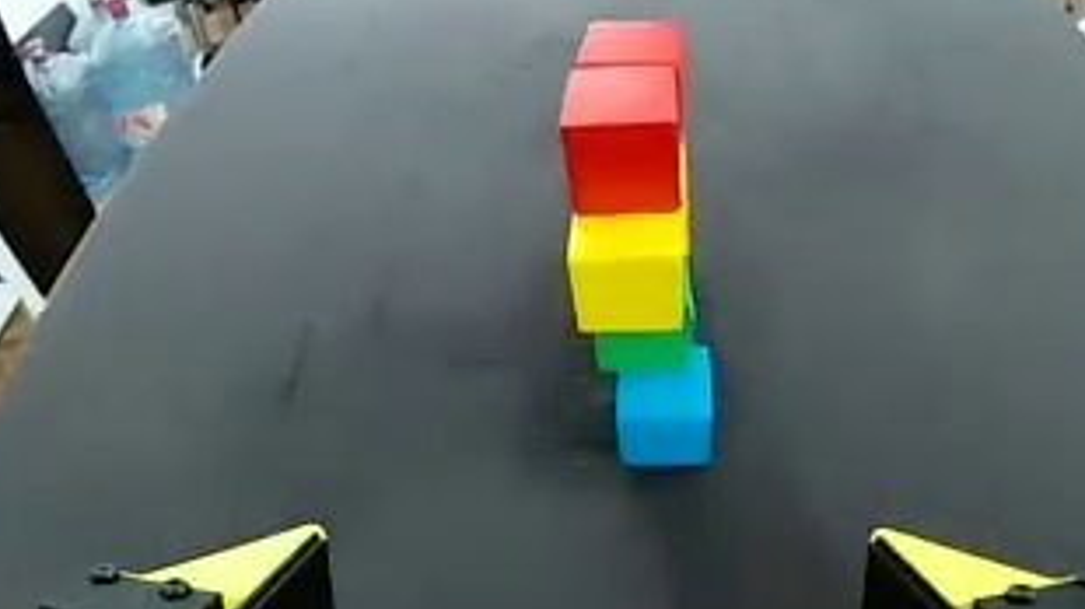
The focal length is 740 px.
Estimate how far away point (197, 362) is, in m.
0.29
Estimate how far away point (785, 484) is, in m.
0.24
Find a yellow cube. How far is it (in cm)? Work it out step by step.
Location: (624, 257)
Edge pixels: (627, 213), (631, 329)
Apparent span = √((631 - 627)² + (329 - 213)²) = 116 px
True span ≈ 3.2 cm
Distance from the camera = focal length × true span / apparent span = 740 × 3.2 / 116 = 20.4 cm
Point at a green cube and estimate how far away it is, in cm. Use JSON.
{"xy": [624, 351], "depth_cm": 22.4}
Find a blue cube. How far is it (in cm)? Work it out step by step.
Location: (666, 411)
Edge pixels: (617, 407), (712, 407)
Apparent span = 712 - 617 = 95 px
True span ≈ 3.0 cm
Distance from the camera = focal length × true span / apparent span = 740 × 3.0 / 95 = 23.4 cm
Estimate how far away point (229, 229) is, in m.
0.36
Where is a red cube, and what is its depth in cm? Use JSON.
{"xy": [617, 113], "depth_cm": 18.6}
